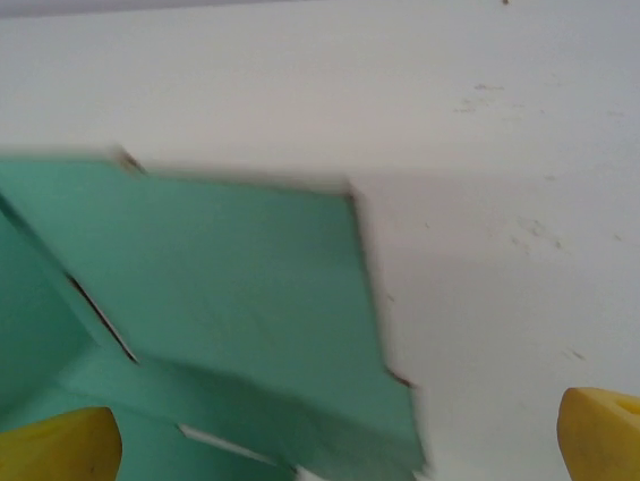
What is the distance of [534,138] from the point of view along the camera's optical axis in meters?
0.309

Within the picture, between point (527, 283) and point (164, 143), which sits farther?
point (164, 143)

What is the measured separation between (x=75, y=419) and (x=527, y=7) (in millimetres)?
454

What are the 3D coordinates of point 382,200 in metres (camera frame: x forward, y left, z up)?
(0.296, -0.042, 0.027)

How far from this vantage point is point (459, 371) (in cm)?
22.9

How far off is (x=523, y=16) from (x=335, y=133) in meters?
0.208

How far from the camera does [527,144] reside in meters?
0.307

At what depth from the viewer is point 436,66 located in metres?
0.364

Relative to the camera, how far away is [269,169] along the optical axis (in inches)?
12.73

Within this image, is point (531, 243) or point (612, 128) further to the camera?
point (612, 128)

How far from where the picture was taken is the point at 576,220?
0.885ft

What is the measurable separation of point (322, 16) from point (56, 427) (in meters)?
0.423

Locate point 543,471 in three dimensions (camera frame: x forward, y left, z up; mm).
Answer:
(199, -103, -106)

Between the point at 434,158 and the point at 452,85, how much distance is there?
79 mm

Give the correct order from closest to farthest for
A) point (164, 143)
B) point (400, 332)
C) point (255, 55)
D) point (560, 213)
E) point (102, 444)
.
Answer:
point (102, 444) < point (400, 332) < point (560, 213) < point (164, 143) < point (255, 55)

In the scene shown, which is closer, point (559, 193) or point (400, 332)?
point (400, 332)

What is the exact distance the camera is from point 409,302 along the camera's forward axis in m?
0.254

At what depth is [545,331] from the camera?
0.769 feet

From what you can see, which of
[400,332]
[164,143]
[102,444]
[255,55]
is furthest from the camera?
[255,55]

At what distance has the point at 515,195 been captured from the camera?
28.5 cm

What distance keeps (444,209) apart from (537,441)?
14.3 centimetres

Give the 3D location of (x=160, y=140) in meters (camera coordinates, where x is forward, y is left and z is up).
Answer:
(0.355, 0.127, 0.080)

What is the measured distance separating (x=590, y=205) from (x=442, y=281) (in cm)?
10.9
